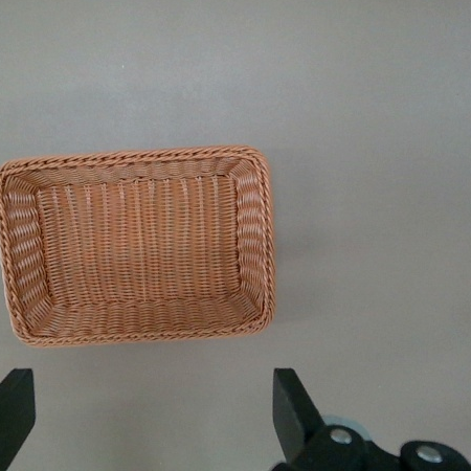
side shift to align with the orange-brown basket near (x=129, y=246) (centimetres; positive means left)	+6
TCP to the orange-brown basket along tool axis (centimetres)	40
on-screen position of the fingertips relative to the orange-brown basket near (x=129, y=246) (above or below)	below
